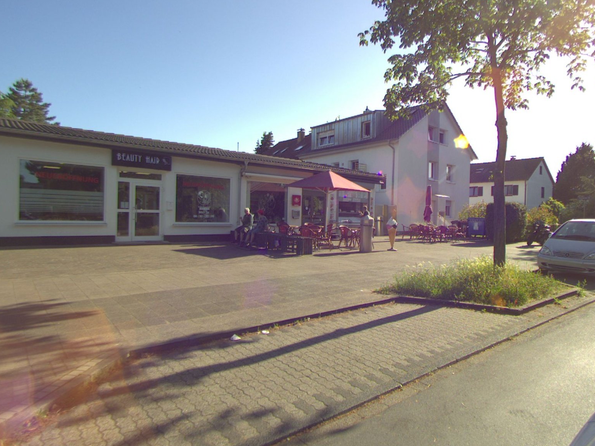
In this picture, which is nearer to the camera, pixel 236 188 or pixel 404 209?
pixel 236 188

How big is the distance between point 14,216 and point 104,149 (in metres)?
4.52

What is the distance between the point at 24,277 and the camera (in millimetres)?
7449

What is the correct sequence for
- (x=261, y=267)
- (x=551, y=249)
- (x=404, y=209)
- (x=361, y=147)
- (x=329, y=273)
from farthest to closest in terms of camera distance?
(x=361, y=147), (x=404, y=209), (x=551, y=249), (x=261, y=267), (x=329, y=273)

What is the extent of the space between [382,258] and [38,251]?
31.7 feet

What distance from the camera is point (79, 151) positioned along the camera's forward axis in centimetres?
1246

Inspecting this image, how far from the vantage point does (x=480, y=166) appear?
170 feet

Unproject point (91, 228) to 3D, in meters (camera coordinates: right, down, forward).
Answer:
(-6.76, 0.19, 12.74)

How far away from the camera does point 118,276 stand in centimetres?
780

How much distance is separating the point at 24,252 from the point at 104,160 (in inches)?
153

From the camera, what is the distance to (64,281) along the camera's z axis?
282 inches

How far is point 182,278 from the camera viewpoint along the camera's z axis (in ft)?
25.6

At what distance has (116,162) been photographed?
13001mm

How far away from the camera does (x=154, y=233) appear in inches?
590

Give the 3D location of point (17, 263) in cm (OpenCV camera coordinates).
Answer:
(-630, 88, 877)

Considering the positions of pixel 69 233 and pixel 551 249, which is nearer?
pixel 551 249

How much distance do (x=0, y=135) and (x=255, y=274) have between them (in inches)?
349

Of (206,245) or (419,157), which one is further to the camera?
(419,157)

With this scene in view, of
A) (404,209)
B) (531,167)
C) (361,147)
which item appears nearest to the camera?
(404,209)

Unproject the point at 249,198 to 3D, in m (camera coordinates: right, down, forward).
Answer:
(-2.07, -1.02, 16.66)

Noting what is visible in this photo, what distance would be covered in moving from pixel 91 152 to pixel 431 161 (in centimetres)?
2425

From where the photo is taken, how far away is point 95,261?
9.43 metres

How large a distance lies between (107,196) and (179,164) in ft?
9.08
